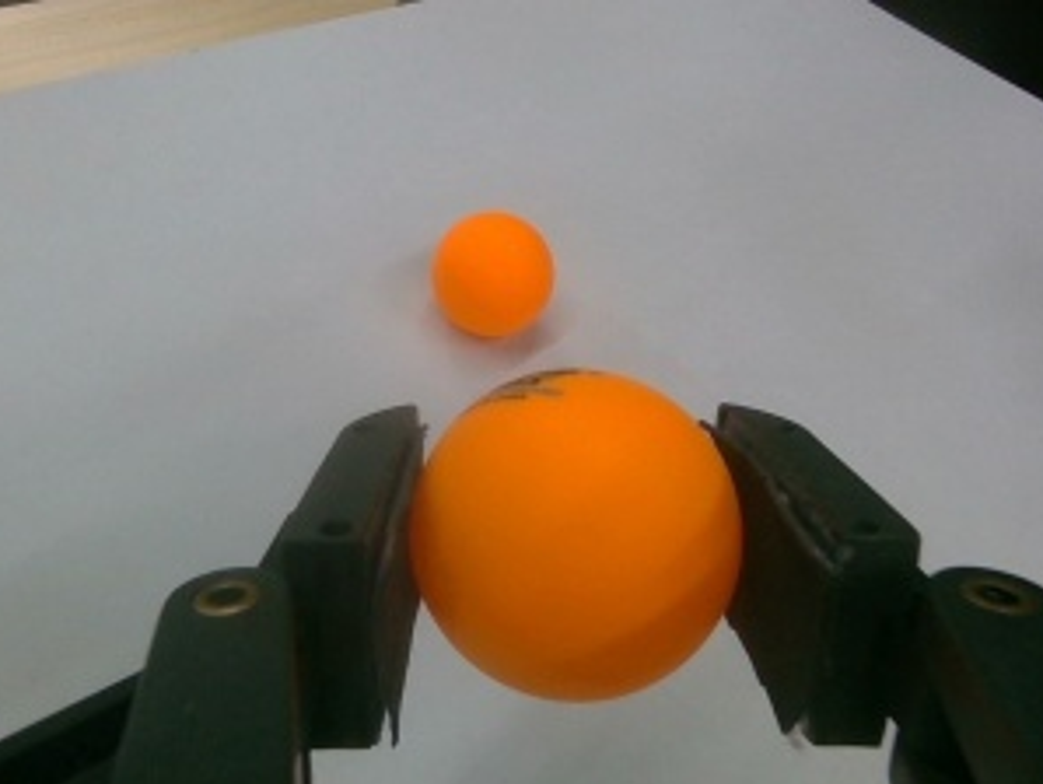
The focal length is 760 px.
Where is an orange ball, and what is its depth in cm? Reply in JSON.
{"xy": [572, 505], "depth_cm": 6.9}
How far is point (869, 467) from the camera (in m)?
0.253
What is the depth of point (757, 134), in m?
0.364
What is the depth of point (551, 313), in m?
0.271
